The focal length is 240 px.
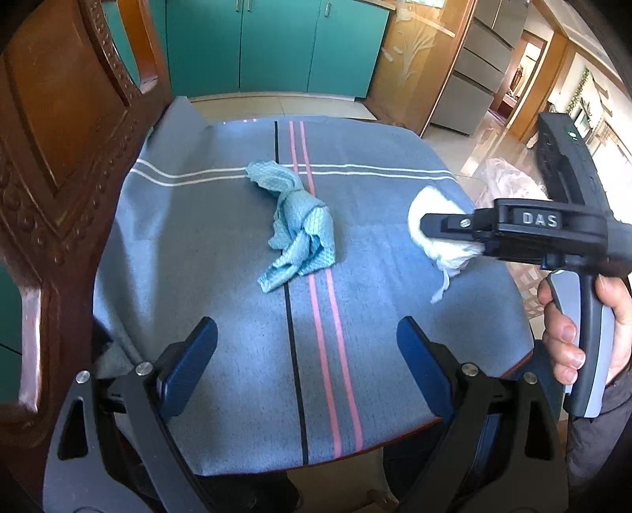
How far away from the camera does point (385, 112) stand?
124.4 cm

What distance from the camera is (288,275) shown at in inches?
6.74

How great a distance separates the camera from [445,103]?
1.263 metres

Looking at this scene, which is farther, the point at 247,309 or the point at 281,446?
the point at 247,309

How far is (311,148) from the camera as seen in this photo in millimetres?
271

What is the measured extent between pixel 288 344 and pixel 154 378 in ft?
0.329

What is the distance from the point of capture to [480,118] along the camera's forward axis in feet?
4.528

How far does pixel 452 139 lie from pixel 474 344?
184.9 cm

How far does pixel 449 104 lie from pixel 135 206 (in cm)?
191.8

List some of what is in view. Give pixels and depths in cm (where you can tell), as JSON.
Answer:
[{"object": "blue striped tablecloth", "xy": [221, 276], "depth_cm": 17.3}, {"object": "clear plastic bag", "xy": [510, 182]}, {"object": "carved wooden chair", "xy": [59, 158]}, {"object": "wad", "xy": [454, 253], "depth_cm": 15.9}, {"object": "crumpled teal cloth", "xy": [300, 229], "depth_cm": 18.0}]

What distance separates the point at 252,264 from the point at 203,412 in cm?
11.4

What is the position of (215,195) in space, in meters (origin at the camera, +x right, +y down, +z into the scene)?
(-0.087, -0.055, 0.215)

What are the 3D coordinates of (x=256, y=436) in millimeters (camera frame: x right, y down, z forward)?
(-30, 112, 115)

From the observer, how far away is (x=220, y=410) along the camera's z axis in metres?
0.122

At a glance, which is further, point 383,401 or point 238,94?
point 238,94

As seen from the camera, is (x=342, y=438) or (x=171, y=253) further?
(x=171, y=253)

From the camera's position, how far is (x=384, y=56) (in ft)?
3.510

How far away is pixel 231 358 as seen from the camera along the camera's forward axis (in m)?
0.143
